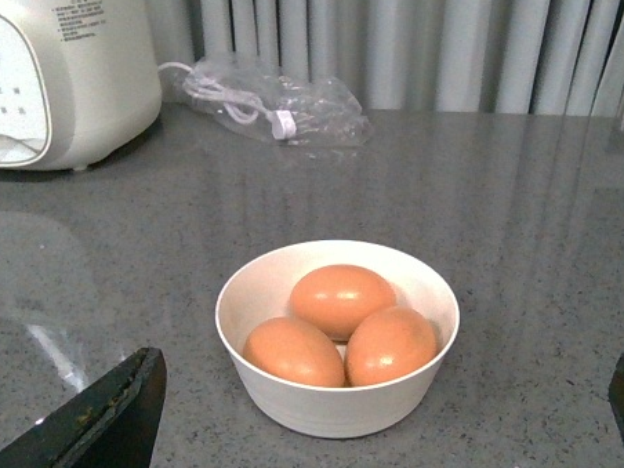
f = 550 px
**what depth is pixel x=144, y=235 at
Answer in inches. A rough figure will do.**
approx. 17 in

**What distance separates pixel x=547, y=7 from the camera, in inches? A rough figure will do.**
approx. 25 in

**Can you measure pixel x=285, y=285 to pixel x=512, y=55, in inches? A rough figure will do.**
approx. 21 in

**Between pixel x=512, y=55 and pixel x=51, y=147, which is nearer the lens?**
pixel x=51, y=147

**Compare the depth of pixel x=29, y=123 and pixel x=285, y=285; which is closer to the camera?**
pixel x=285, y=285

